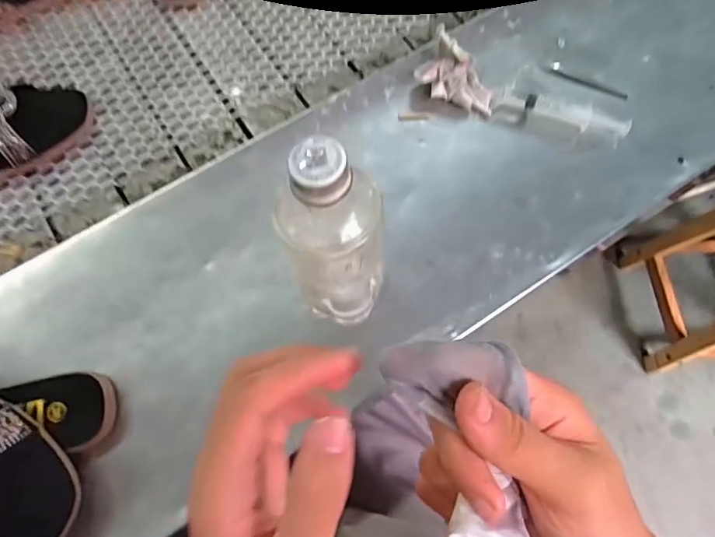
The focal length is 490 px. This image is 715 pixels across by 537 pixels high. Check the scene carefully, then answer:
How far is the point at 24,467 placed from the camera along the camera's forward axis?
0.368 metres

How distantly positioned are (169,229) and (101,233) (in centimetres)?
5.5

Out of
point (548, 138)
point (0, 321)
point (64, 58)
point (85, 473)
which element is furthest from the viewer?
point (64, 58)

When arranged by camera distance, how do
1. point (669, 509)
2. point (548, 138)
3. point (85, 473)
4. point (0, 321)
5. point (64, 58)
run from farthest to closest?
point (669, 509)
point (64, 58)
point (548, 138)
point (0, 321)
point (85, 473)

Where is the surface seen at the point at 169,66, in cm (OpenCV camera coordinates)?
(-19.4, -20.8, 50.5)

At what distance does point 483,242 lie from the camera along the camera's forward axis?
0.410m

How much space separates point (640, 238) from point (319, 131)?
95.4 centimetres

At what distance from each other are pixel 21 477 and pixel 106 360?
0.104 metres

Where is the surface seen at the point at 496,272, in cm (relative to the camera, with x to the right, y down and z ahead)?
(11.3, 0.3, 39.9)

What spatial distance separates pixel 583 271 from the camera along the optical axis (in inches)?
42.88

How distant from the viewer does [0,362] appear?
38.4 centimetres

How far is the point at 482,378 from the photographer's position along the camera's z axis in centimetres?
20.2

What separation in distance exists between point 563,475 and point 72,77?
21.90 inches

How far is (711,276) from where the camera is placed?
1.164 m

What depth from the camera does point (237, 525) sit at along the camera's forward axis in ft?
0.614

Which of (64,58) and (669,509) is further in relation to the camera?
(669,509)

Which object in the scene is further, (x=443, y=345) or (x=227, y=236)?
(x=227, y=236)

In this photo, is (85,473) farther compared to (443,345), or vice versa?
(85,473)

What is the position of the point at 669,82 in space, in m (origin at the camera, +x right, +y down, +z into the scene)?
(0.297, -0.177, 0.467)

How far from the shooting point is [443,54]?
0.440 meters

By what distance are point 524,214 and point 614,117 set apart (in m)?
0.131

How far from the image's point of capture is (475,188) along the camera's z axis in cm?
42.8

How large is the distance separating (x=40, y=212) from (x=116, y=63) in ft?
0.575
